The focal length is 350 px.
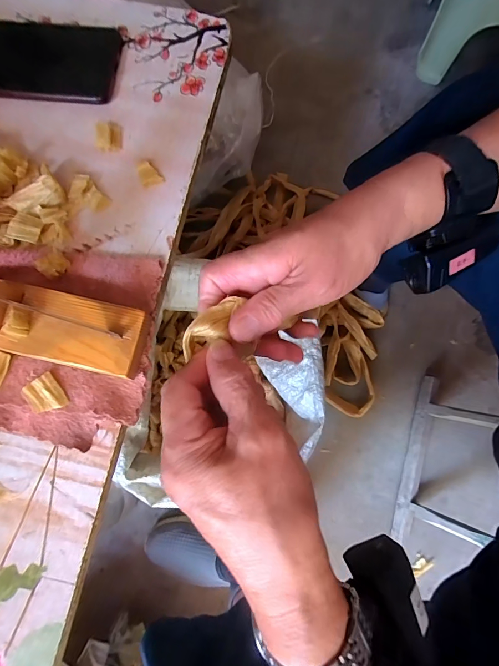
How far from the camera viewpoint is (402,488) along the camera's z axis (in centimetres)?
66.0

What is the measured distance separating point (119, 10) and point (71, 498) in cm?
41.2

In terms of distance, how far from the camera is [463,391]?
2.316 feet

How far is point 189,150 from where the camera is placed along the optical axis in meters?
0.29

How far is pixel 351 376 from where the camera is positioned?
697mm

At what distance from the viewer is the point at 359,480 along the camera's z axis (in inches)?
26.53

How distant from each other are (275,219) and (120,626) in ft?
2.58

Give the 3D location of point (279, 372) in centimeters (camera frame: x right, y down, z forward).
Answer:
(4.1, 5.3, 47.4)

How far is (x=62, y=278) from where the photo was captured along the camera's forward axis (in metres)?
0.26

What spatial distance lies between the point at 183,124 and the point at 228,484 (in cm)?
28.5

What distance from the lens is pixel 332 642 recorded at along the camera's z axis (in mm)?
155

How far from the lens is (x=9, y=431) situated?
238 millimetres

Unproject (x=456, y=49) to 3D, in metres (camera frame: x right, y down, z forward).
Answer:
(0.466, -0.638, 0.788)

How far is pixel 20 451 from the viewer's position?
237mm

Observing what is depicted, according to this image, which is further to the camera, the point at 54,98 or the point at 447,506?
the point at 447,506

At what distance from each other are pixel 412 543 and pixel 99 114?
79.8cm

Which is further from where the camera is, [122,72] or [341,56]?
[341,56]

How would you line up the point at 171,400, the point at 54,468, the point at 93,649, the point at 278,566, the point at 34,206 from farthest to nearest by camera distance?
the point at 93,649 > the point at 34,206 > the point at 54,468 > the point at 171,400 > the point at 278,566

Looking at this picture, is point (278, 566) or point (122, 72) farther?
point (122, 72)

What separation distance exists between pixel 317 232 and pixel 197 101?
184 millimetres

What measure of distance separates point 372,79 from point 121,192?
34.56 inches

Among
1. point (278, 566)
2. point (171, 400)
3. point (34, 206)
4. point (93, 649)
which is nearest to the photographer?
point (278, 566)

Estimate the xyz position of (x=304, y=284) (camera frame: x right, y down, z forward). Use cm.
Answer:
(3.4, -3.0, 21.4)
